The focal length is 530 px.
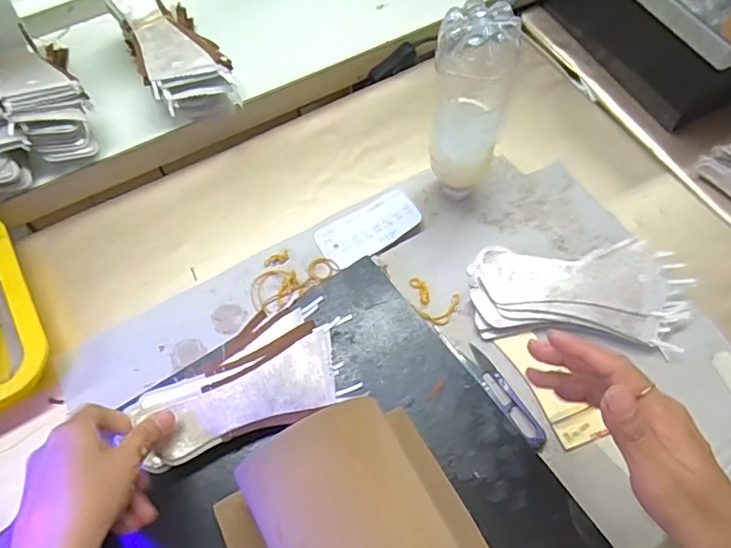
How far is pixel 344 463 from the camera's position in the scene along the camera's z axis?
296 millimetres

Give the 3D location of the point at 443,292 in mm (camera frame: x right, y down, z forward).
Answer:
(74, 18, 503)

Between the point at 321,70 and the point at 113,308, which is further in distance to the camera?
the point at 321,70

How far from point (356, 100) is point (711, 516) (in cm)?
50.7

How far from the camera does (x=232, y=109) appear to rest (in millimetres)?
563

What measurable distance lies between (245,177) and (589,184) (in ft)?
1.189

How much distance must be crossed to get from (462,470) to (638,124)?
43.9 cm

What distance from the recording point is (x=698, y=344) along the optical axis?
0.477 metres

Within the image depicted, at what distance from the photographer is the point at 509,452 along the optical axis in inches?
16.48

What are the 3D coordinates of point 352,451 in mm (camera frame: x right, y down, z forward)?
(-7, 101, 301)

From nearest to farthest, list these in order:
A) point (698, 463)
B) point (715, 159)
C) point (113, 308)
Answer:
point (698, 463), point (113, 308), point (715, 159)

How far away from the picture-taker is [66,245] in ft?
1.735

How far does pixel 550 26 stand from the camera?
65.8cm

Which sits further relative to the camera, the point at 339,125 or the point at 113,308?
the point at 339,125

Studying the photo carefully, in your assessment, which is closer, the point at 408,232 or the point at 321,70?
the point at 408,232

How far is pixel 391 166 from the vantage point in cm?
56.6

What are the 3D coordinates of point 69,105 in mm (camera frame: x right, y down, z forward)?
(-278, -159, 495)

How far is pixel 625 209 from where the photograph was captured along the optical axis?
548 millimetres

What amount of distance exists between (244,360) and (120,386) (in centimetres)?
12.3

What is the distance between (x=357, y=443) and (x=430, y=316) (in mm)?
206

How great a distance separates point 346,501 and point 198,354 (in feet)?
0.802

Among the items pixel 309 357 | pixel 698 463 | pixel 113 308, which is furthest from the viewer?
pixel 113 308

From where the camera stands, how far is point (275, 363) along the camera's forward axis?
16.96 inches
